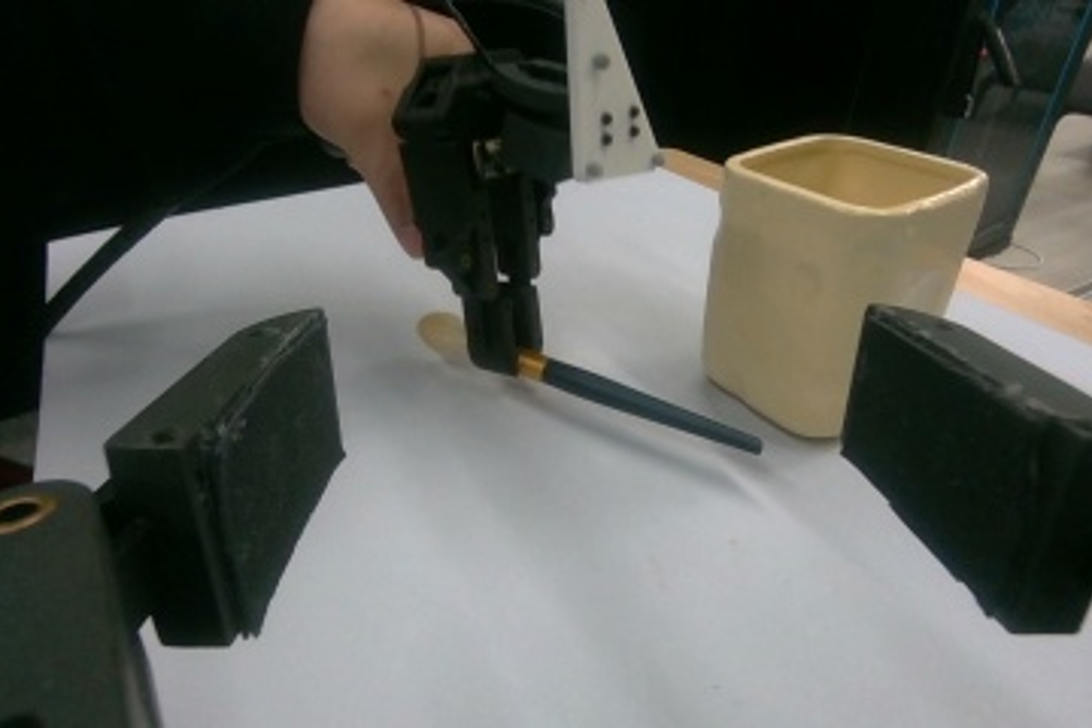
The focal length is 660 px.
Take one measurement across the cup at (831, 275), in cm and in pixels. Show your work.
True size ≈ 13.9 cm
Opposite edges: (793, 431), (865, 140)
Size in the image = √((865 − 793)² + (431 − 140)²) = 300 px
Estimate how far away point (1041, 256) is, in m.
2.016
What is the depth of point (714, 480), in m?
0.277
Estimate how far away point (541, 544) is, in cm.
25.1
